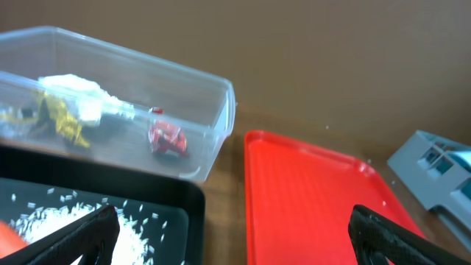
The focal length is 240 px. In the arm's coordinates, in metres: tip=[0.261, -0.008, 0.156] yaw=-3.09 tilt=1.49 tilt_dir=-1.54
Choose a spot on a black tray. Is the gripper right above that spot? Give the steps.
Black tray: at (171, 197)
Going straight down, the gripper lands: below the image
Gap right in the image ≈ -0.030 m
Gap up in the image ≈ 0.137 m
Image right, in the arm's axes = (cos(yaw), sin(yaw)) = (cos(-3.09), sin(-3.09)) = (-0.999, -0.052)
Image up, in the arm's axes = (-sin(yaw), cos(yaw)) = (0.052, -0.999)
Move = gap right × image right + gap up × image up = -0.030 × (-0.999, -0.052) + 0.137 × (0.052, -0.999) = (0.037, -0.135) m
New position = tip + move = (0.261, -0.008) + (0.037, -0.135) = (0.298, -0.143) m
Length of the move = √(0.037² + (-0.135)²) = 0.140 m
Lined up (within 0.02 m)? 0.140 ≥ 0.02, so no
